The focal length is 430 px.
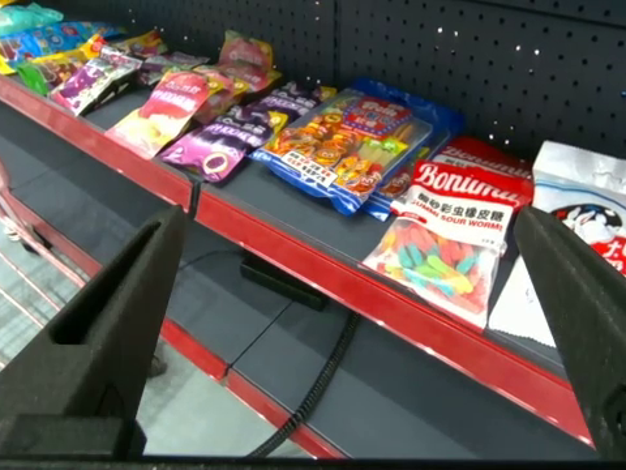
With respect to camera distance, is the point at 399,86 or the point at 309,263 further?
the point at 399,86

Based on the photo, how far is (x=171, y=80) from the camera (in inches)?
26.07

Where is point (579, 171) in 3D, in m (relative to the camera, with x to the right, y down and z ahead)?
(0.276, -0.065, 0.442)

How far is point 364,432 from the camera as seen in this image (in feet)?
2.383

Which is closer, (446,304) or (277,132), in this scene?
(446,304)

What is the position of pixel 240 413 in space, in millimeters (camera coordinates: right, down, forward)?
(-140, 351, 852)

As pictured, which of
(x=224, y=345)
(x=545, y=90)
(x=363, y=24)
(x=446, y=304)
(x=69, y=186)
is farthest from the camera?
(x=69, y=186)

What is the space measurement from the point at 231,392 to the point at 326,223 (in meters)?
0.498

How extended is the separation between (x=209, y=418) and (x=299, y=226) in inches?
21.89

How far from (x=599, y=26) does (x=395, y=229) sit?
11.66 inches

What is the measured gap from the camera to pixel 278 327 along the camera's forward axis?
0.872 metres

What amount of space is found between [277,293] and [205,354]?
7.50 inches

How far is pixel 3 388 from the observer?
70 mm

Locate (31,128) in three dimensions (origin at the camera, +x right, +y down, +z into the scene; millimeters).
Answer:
(-894, -339, 1390)

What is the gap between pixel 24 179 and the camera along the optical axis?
1.227 m

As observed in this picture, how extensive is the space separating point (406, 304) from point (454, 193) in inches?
4.93

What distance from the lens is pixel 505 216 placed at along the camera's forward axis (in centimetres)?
40.8

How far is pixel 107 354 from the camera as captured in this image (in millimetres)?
81

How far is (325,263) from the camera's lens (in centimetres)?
45.1

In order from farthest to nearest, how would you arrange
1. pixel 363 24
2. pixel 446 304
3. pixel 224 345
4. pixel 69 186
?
1. pixel 69 186
2. pixel 224 345
3. pixel 363 24
4. pixel 446 304

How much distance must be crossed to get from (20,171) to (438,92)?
1207mm

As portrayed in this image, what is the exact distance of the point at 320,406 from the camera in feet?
2.489

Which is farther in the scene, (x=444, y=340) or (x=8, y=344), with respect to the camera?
(x=8, y=344)
